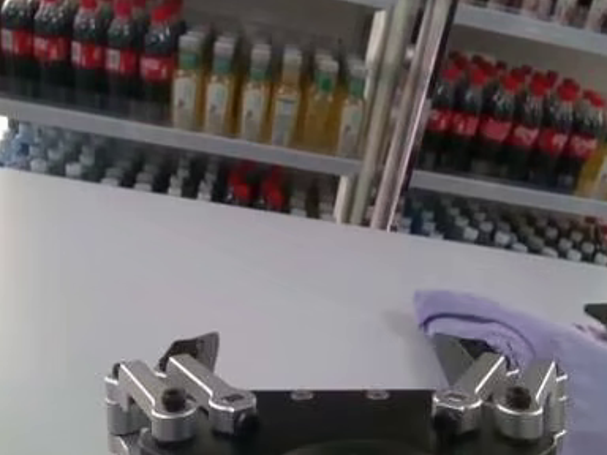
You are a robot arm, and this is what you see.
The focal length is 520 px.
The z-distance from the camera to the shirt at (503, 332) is 43 cm.
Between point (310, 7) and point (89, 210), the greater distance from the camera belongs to point (310, 7).
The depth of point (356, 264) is 56 cm.
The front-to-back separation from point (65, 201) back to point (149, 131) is 54 cm.
